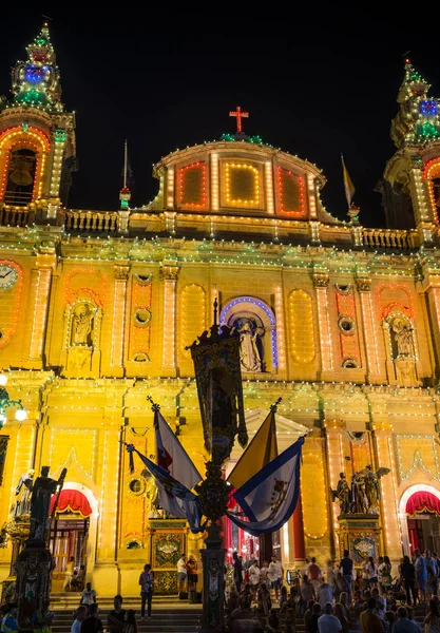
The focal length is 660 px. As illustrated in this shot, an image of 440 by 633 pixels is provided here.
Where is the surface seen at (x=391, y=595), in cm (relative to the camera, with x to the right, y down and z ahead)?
(414, 671, 1582)

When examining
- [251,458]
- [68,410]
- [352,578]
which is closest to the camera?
[251,458]

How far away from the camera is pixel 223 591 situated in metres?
12.7

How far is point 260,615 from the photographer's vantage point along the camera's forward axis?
11.7 meters

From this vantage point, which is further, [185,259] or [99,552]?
[185,259]

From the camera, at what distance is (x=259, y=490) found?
13672mm

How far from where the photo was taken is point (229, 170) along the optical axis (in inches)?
1049

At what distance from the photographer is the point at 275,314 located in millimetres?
24406

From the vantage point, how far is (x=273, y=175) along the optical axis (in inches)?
1052

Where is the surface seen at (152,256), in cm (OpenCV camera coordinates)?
(-254, -225, 2477)

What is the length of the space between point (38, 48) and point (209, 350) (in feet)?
65.0

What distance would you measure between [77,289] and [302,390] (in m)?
8.89

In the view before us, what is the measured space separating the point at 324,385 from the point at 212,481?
10436 millimetres

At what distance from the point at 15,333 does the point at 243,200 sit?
10.2 m

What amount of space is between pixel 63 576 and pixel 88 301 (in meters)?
9.62

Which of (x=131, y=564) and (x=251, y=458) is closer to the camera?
(x=251, y=458)

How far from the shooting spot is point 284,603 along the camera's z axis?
1374 centimetres

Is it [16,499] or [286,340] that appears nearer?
[16,499]

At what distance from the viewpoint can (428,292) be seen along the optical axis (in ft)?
83.6

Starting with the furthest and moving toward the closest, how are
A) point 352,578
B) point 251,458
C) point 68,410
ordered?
point 68,410 → point 352,578 → point 251,458

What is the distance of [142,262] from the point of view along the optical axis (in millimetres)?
24672

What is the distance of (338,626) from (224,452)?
4955mm

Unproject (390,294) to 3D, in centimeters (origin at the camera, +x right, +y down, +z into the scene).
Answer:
(669, -85, 2573)
